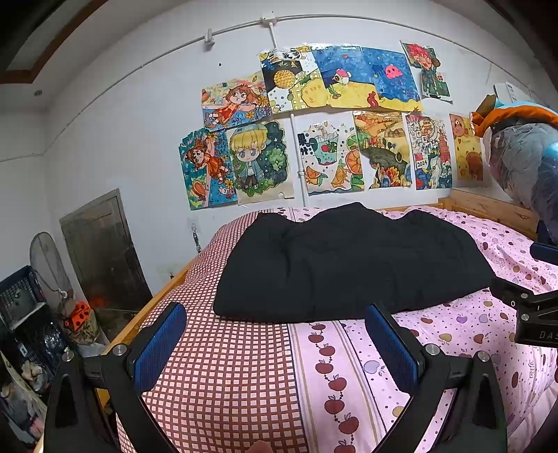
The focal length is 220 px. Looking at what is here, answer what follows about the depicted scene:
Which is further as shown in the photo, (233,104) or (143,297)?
(143,297)

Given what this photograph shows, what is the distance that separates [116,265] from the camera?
3.778 ft

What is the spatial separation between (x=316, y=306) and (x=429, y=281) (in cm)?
18.4

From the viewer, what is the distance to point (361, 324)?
271 mm

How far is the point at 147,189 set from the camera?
97.0 centimetres

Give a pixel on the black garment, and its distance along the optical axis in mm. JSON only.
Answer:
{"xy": [344, 262], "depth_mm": 291}

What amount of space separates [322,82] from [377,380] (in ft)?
3.351

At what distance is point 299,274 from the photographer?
0.293 metres

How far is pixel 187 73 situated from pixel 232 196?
0.711m

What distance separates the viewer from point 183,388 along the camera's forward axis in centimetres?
18.2

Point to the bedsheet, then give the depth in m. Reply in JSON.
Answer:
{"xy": [222, 369], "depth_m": 0.210}

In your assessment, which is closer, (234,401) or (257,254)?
(234,401)

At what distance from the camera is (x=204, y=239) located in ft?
3.359

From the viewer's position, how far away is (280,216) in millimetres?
495

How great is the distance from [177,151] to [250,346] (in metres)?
0.968

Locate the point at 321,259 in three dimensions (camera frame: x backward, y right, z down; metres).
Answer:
(-0.305, 0.066, 0.025)

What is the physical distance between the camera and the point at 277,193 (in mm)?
925

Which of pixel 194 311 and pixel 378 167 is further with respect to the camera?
pixel 378 167

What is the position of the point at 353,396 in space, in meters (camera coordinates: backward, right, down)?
(-0.156, 0.074, 0.146)
